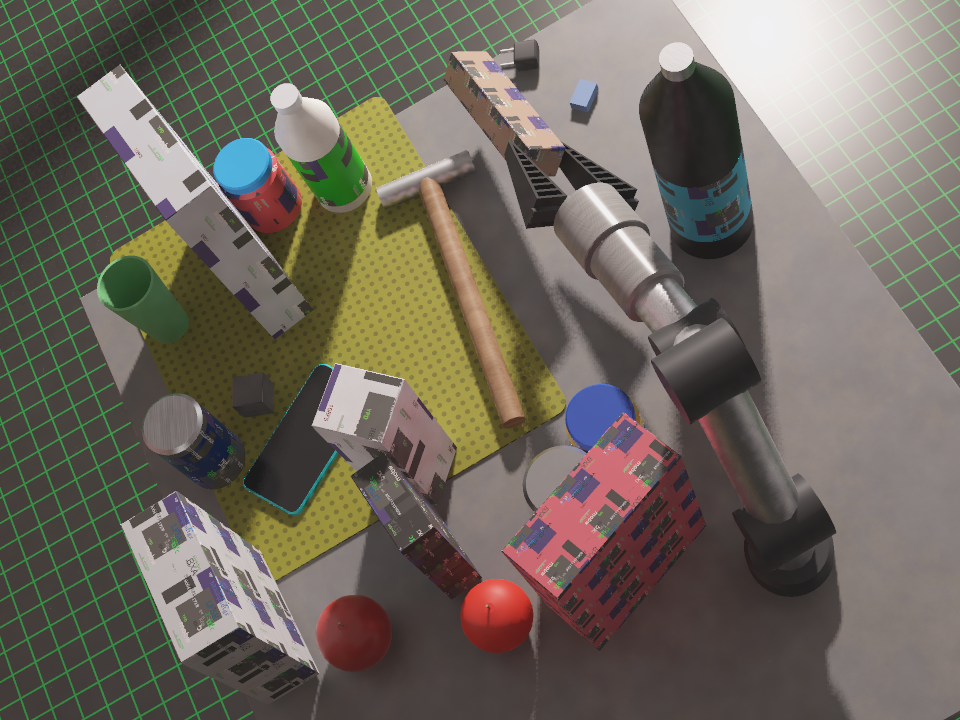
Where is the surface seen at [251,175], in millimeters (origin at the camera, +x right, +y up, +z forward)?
(-246, 199, 1616)

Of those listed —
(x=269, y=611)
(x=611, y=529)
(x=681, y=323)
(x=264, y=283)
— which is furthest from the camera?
(x=264, y=283)

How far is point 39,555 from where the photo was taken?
2.33 metres

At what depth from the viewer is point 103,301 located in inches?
62.59

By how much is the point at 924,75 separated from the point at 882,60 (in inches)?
2.71

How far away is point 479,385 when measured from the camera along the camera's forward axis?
157.2 cm

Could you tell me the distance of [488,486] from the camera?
1.53 metres

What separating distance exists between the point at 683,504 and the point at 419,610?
1.001 ft

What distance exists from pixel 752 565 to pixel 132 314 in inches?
27.37

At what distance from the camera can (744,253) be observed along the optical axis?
5.118ft

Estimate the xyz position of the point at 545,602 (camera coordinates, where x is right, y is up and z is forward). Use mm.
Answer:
(63, -232, 1433)

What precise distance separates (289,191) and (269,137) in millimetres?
895

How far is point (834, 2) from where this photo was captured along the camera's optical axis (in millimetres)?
2370

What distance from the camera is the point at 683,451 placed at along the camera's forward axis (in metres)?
1.49

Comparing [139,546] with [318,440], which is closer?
[139,546]

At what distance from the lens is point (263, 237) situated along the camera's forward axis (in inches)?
67.22

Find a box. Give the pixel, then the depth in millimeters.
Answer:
(218, 600), 1319 millimeters

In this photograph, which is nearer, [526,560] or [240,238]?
[526,560]

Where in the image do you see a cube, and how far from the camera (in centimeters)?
(253, 395), 159.2 centimeters
